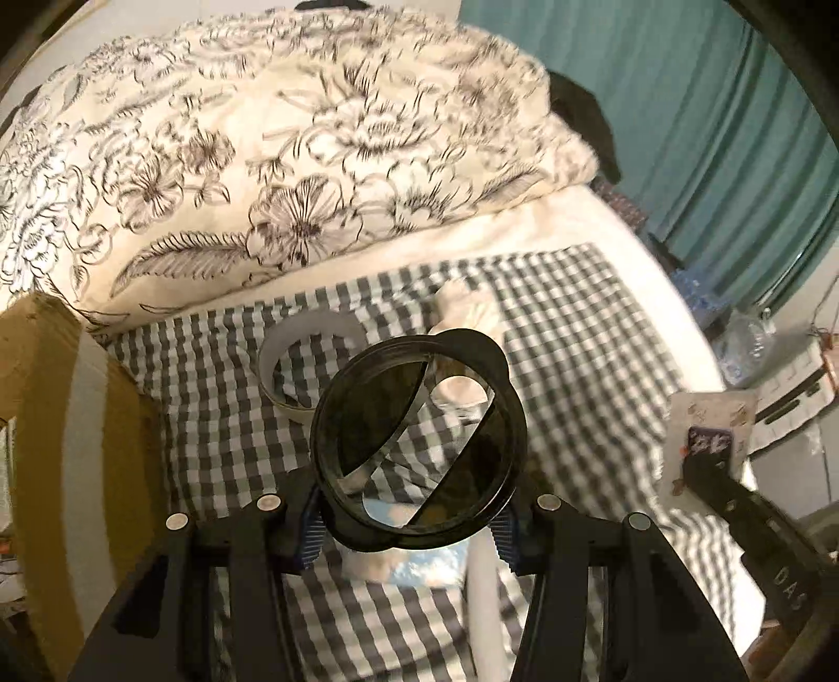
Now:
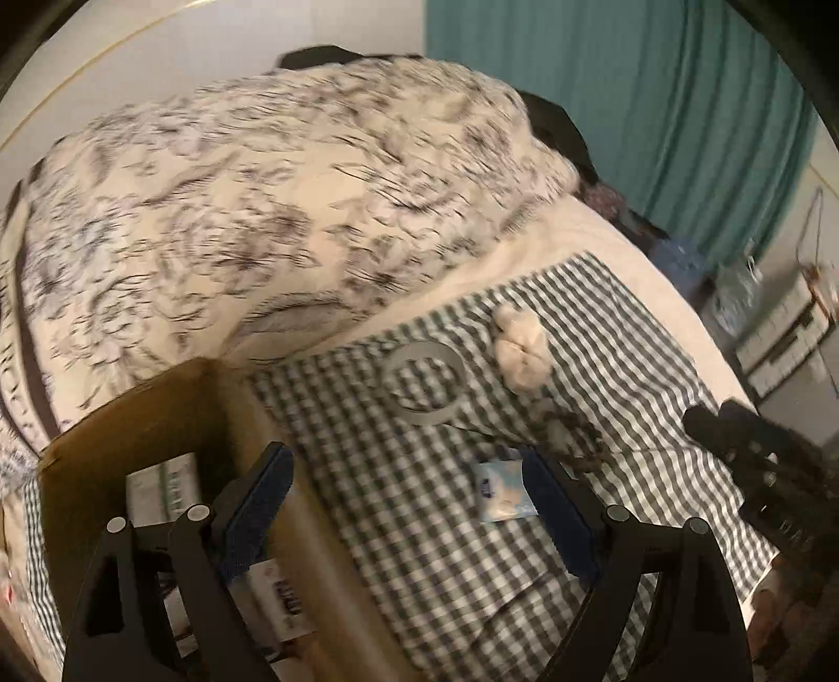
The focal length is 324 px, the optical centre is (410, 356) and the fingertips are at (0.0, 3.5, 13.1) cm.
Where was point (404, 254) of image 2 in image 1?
[336, 201]
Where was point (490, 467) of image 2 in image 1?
[373, 506]
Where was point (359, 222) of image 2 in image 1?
[291, 157]
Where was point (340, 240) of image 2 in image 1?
[261, 175]
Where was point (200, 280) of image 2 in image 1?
[106, 210]
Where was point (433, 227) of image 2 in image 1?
[386, 175]
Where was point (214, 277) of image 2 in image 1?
[119, 207]
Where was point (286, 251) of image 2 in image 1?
[197, 183]
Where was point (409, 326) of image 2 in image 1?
[328, 291]
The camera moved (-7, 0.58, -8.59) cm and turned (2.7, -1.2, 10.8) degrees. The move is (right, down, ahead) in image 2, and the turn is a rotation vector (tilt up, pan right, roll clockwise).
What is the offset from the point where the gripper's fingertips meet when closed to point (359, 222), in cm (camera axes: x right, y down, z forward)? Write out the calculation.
Same point in image 1: (291, 157)
Lens distortion: too large to triangulate
Estimated depth ≈ 30.5 cm
Right of the camera ≈ -5.1 cm
Down from the camera ≈ -13.6 cm
From the fingertips = (right, down, depth) - fingertips = (-5.1, -13.6, 30.5) - (0.0, 3.5, 13.1) = (-5.1, -17.1, 17.4) cm
Would closing now pinch that exact spot? no
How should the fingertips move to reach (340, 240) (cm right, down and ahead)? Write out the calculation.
Same point in image 1: (261, 175)
Lens distortion: too large to triangulate
Estimated depth ≈ 30.0 cm
Right of the camera ≈ -7.0 cm
Down from the camera ≈ -11.4 cm
From the fingertips = (right, down, depth) - fingertips = (-7.0, -11.4, 30.0) - (0.0, 3.5, 13.1) = (-7.0, -14.9, 16.9) cm
Would closing now pinch that exact spot? no
